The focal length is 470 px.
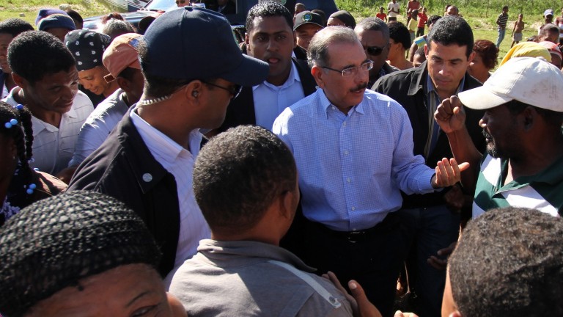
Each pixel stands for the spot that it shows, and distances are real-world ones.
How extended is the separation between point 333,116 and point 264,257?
5.23ft

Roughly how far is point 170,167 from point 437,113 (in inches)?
70.0

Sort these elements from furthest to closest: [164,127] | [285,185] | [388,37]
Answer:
[388,37]
[164,127]
[285,185]

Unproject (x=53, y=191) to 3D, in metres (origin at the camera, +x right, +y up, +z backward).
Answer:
(-1.09, -0.16, -2.24)

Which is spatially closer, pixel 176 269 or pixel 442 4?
pixel 176 269

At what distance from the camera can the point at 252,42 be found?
388 cm

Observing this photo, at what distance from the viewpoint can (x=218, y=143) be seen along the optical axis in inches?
67.4

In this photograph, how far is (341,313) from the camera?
5.06 feet

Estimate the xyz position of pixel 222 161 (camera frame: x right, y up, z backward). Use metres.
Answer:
(-0.21, -0.01, -1.64)

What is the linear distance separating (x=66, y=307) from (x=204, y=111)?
123 cm

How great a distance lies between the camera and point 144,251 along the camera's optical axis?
4.17ft

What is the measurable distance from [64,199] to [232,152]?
58 cm

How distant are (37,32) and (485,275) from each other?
3.02 meters

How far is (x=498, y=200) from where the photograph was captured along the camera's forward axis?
8.23 ft

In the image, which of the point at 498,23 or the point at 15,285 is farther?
the point at 498,23

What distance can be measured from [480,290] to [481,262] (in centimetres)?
7

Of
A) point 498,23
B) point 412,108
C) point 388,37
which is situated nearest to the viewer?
point 412,108

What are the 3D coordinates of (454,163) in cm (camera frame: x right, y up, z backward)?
(97, -3, -265)

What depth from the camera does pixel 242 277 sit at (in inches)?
60.6

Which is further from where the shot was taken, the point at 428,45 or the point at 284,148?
the point at 428,45

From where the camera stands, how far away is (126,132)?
80.9 inches

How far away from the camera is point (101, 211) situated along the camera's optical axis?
122cm

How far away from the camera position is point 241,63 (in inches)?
89.0
